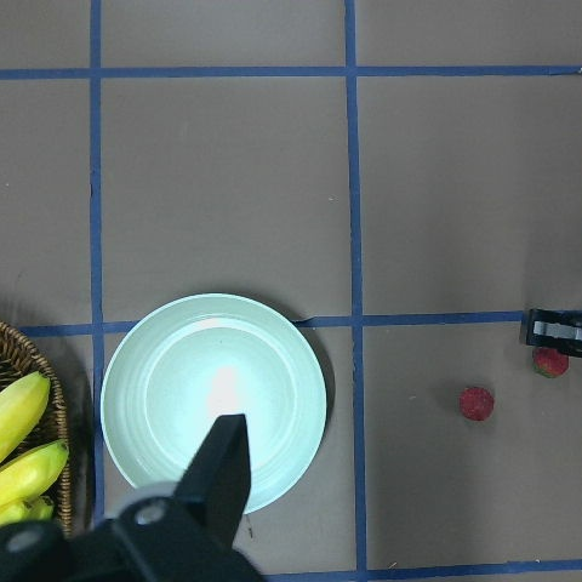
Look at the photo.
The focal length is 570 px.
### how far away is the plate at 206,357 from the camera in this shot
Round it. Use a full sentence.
Measured from the camera, the plate at 206,357 is 20in away.

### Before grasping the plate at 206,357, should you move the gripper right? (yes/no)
no

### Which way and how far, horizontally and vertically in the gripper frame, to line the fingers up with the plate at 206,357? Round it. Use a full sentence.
The sideways and vertical offset from the gripper's axis to the plate at 206,357 is 7in left and 4in down.

